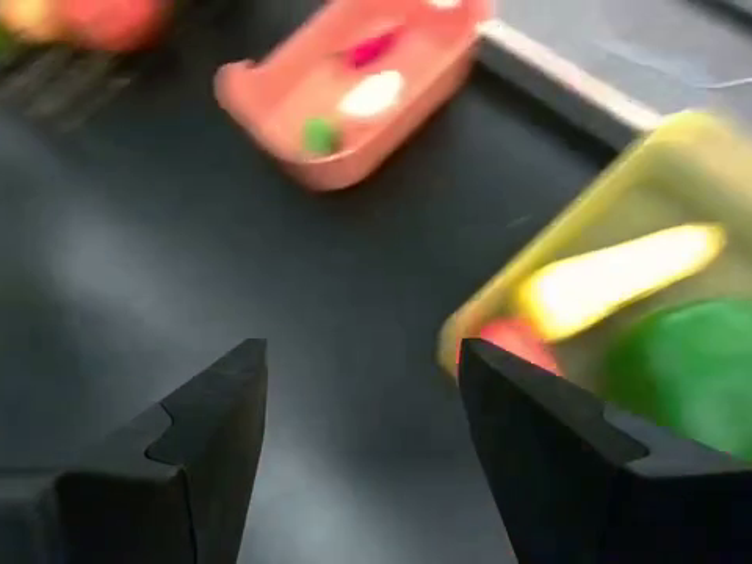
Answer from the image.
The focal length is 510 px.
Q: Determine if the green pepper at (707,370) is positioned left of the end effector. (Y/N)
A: N
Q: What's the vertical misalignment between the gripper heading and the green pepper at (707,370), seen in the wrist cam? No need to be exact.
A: down 6 cm
